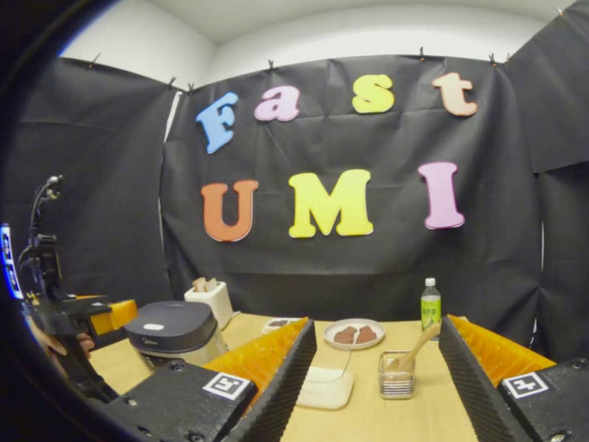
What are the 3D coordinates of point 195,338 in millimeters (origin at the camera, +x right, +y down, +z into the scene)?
(-225, 263, 450)

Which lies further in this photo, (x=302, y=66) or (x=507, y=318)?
(x=302, y=66)

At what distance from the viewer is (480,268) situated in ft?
2.571

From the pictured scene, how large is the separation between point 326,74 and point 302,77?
0.404 ft

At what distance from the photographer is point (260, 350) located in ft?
0.358

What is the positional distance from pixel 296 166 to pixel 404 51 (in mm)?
871

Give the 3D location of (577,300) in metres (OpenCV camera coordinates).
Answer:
(0.947, 0.337, 0.425)

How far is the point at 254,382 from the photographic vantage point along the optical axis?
7.8 centimetres

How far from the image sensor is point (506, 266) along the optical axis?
0.727 m

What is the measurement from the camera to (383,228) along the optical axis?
36.73 inches

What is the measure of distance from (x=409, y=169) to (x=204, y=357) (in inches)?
38.20

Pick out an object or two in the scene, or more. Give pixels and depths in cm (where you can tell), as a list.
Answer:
- cooker (172,332): 42.7 cm
- clear rice container (326,387)
- holder (396,375): 37.9 cm

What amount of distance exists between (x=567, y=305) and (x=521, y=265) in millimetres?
290

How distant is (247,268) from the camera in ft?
3.629

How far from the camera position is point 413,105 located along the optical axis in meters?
0.909

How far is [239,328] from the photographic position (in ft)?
2.832

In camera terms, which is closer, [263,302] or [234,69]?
[263,302]

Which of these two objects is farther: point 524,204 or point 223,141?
point 223,141
